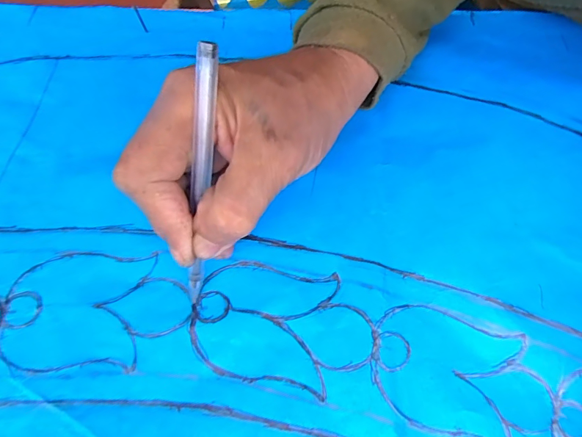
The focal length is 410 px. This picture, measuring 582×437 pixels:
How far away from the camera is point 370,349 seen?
0.21 m

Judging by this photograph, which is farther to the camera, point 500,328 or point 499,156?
point 499,156

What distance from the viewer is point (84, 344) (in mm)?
225

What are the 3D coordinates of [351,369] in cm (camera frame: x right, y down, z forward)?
(3.1, 7.4, 21.1)

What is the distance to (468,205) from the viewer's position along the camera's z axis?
23.7 centimetres

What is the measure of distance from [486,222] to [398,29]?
12.3 centimetres

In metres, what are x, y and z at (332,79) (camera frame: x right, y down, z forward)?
(0.022, -0.072, 0.207)

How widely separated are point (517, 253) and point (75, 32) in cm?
33.5

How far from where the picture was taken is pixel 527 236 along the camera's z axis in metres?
0.23

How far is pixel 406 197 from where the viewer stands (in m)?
0.24

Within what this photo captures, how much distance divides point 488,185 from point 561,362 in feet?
0.33

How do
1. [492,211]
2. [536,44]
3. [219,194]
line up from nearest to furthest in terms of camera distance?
[219,194]
[492,211]
[536,44]

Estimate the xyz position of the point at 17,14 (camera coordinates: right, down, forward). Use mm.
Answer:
(-199, -151, 312)

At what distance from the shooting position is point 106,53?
0.30 metres

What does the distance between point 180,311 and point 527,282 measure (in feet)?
0.61

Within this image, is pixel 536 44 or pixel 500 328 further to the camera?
pixel 536 44

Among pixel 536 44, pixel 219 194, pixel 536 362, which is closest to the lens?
pixel 219 194

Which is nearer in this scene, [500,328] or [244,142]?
[244,142]

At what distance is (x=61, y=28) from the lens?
0.31 m

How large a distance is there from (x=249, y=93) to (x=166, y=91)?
0.119 ft

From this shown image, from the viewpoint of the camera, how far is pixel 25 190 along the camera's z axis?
26.1cm

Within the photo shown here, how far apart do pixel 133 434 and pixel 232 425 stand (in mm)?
44

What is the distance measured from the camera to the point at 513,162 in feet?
0.81
